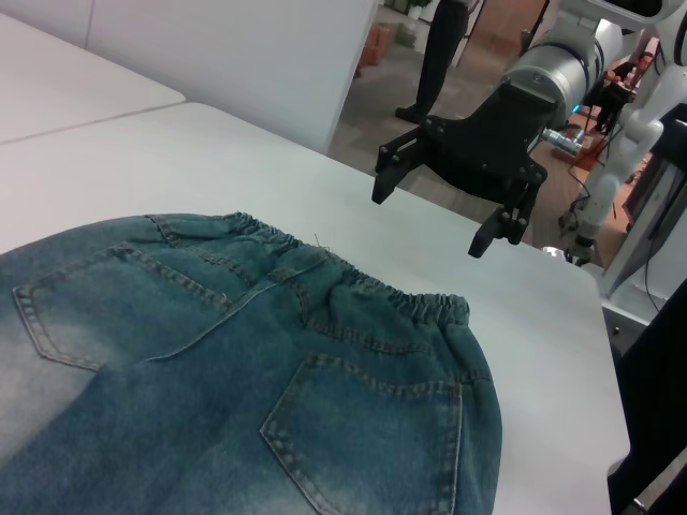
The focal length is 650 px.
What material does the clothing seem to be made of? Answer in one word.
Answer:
Denim
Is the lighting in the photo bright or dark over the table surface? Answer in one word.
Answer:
Bright
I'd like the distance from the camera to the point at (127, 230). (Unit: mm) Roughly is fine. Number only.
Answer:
470
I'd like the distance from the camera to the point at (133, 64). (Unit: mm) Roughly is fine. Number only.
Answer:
967
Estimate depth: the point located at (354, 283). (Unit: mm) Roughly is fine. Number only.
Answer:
500
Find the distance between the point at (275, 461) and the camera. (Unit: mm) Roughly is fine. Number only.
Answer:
323
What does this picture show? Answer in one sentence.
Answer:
A pair of blue jeans with an elastic waistband lies on a white table, with a black robotic gripper on a white and silver arm above the table and a room with people in the background.
